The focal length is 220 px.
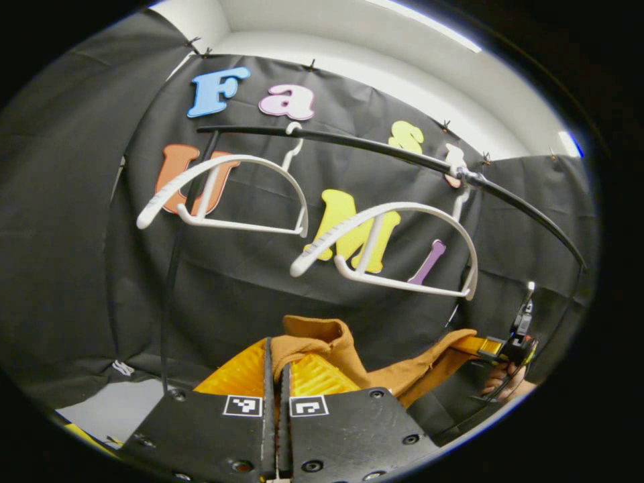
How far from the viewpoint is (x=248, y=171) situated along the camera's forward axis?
2.060ft

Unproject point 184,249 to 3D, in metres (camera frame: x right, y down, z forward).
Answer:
(-0.432, 0.027, 0.590)

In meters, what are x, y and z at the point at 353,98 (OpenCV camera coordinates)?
(0.161, -0.641, 0.681)

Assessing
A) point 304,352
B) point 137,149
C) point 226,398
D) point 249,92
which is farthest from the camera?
point 249,92

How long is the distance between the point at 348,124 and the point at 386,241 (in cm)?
50.2

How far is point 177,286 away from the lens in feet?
1.995

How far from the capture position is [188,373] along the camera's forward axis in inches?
28.20

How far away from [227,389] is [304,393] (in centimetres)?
3.4

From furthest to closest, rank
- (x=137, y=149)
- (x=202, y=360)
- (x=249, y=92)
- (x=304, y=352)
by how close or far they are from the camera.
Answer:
(x=202, y=360) → (x=249, y=92) → (x=137, y=149) → (x=304, y=352)

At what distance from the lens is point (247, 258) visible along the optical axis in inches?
25.73

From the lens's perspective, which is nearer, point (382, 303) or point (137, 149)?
point (137, 149)

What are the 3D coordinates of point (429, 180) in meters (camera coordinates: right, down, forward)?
(0.445, -0.273, 0.765)

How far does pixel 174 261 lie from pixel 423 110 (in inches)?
45.18

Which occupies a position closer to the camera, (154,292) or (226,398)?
(226,398)

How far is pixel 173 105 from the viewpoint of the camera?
0.483 metres

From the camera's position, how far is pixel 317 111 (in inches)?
25.67

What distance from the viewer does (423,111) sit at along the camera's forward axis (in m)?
0.753

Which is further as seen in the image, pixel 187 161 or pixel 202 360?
pixel 202 360

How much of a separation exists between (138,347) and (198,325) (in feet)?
1.362

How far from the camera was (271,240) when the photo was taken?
67.0cm

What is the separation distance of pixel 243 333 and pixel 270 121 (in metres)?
0.865

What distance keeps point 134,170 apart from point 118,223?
22.2 cm

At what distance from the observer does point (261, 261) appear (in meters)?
0.666
